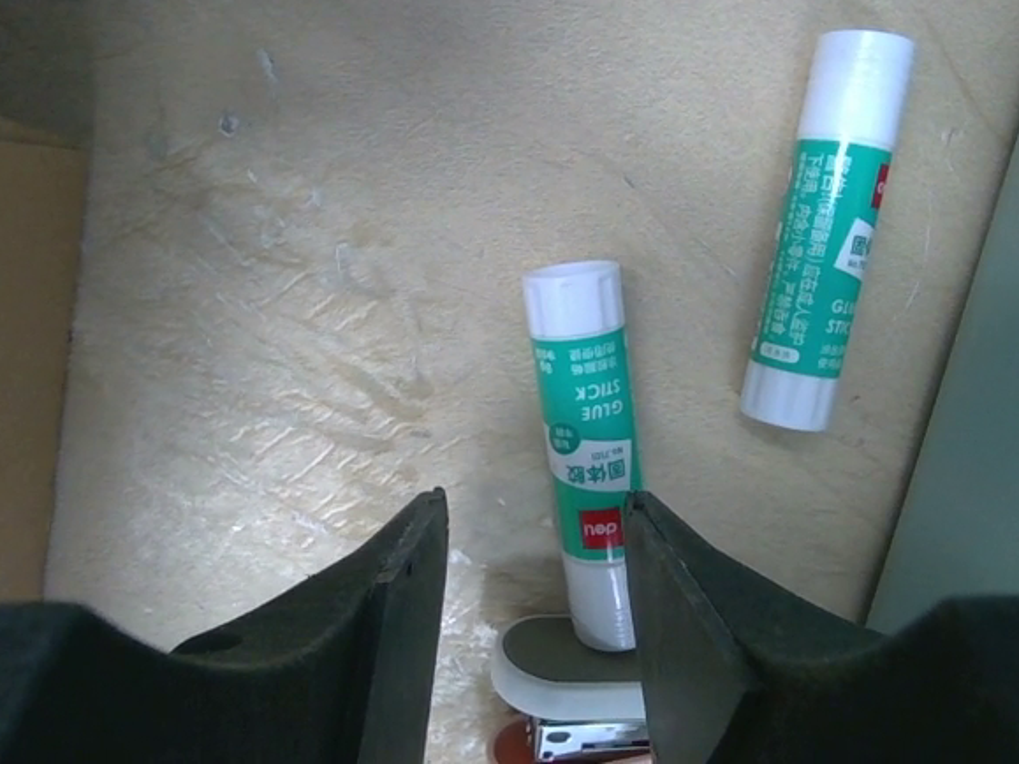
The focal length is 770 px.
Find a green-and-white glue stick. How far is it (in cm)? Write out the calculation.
Position in the image: (588, 430)
Opposite edges: (570, 262), (606, 649)
Size in the image = √((606 − 570)² + (649 − 262)²) = 389 px
Real size ≈ 8.3 cm
Depth = focal length × real size ÷ size in the image = 770 × 8.3 ÷ 389 = 16.4 cm
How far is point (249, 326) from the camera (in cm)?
15.3
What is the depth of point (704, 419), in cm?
17.7
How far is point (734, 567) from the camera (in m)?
0.10
